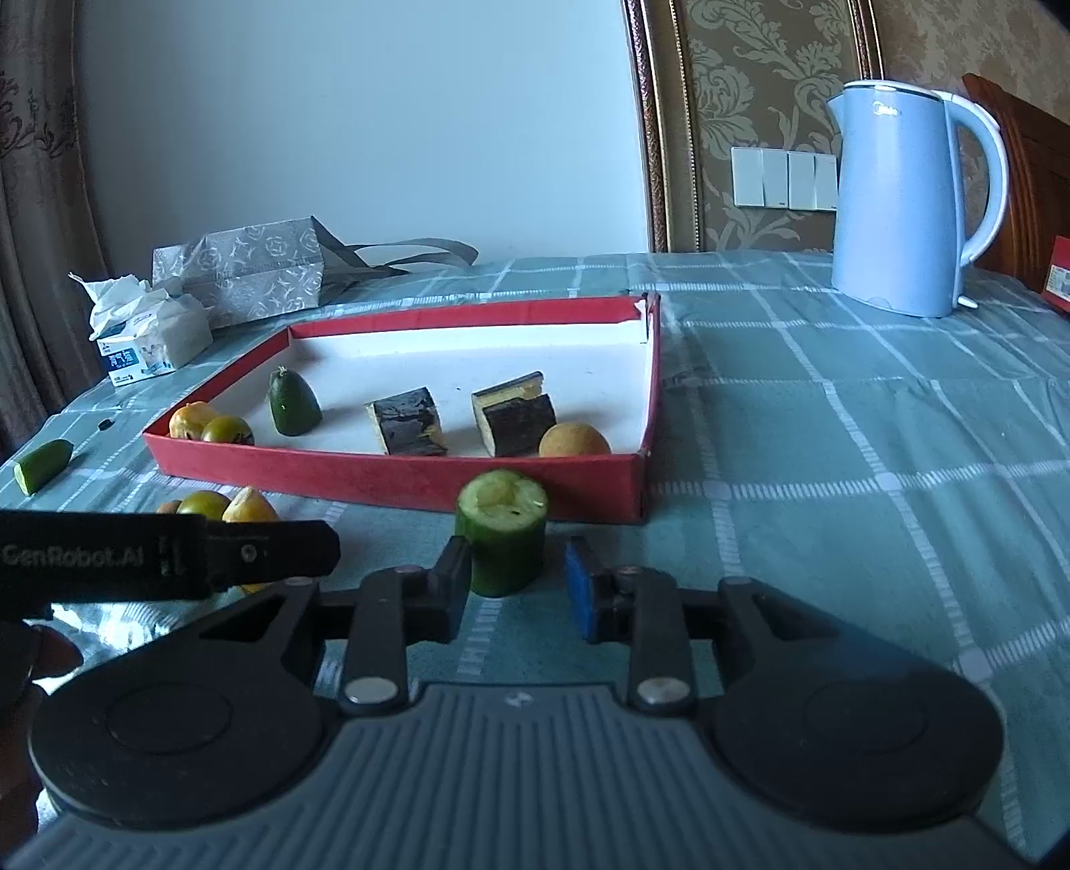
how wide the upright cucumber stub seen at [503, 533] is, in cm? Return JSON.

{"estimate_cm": 2.9}

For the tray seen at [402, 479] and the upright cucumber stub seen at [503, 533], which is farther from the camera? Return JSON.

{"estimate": "tray"}

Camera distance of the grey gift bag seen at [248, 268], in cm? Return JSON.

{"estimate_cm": 55.6}

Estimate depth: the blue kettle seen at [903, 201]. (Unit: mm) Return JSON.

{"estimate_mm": 328}

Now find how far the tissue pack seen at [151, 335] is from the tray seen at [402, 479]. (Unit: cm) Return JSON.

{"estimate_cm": 46.1}

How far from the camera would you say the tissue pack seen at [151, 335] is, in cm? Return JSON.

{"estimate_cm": 45.6}

